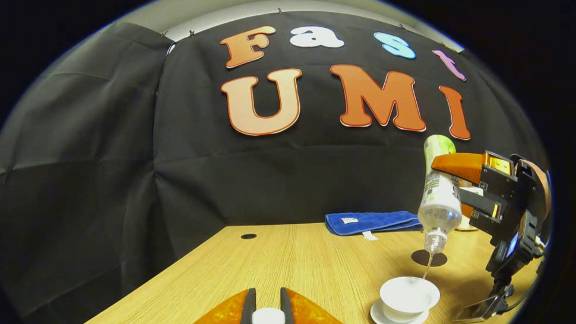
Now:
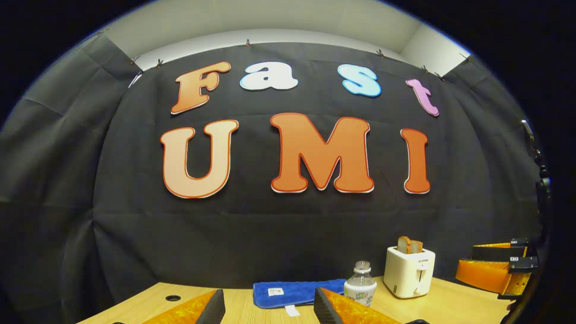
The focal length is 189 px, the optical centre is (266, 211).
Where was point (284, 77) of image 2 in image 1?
[329, 38]
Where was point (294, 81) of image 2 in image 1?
[340, 42]
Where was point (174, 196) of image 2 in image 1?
[244, 135]
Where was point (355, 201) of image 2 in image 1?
[412, 138]
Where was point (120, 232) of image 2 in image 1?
[185, 179]
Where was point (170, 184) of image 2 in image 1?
[239, 125]
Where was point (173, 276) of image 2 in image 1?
[243, 215]
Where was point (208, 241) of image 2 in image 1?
[283, 176]
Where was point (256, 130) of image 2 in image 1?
[317, 77]
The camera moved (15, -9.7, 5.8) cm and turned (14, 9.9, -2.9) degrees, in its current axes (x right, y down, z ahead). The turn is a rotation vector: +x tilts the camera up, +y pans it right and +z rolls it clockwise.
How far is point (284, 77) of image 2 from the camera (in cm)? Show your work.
Match in image 1: (329, 38)
Lens distortion: too large to triangulate
Depth ≈ 60.3 cm
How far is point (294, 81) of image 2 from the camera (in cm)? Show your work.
Match in image 1: (340, 42)
Lens distortion: too large to triangulate
Depth ≈ 60.1 cm
